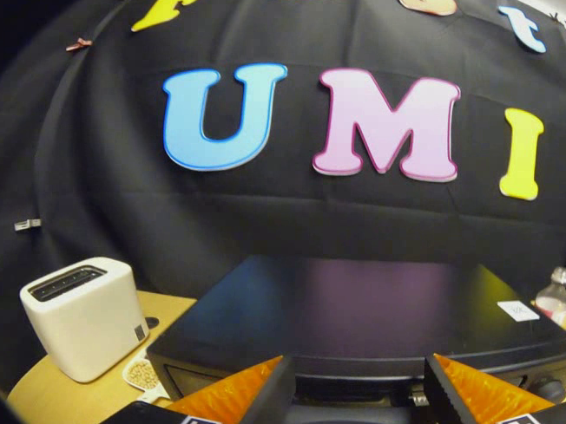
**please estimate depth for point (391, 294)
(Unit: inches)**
Estimated at 9.2 inches.

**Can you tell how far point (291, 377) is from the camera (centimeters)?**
Point (291, 377) sits about 12.4 centimeters away.

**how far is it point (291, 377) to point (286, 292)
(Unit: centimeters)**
About 12.6 centimeters apart.

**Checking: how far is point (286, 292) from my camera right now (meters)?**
I'd say 0.249 meters.

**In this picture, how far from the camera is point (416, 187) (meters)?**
Looks like 0.633 meters.

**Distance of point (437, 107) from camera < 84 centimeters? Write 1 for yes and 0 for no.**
1

